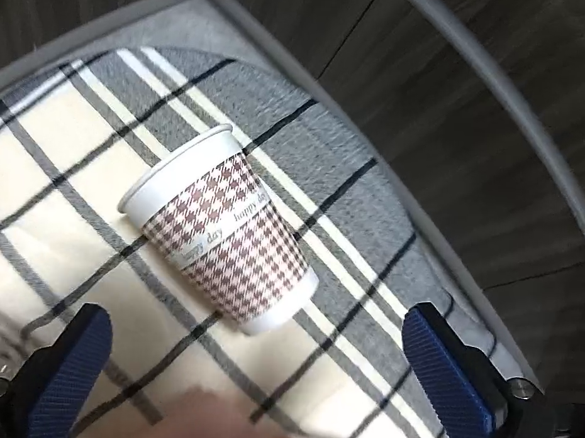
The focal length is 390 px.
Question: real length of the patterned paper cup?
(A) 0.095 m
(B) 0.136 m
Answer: A

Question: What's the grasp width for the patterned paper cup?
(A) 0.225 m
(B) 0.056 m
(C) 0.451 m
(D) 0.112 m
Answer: B

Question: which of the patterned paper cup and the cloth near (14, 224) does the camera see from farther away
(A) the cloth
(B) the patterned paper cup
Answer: A

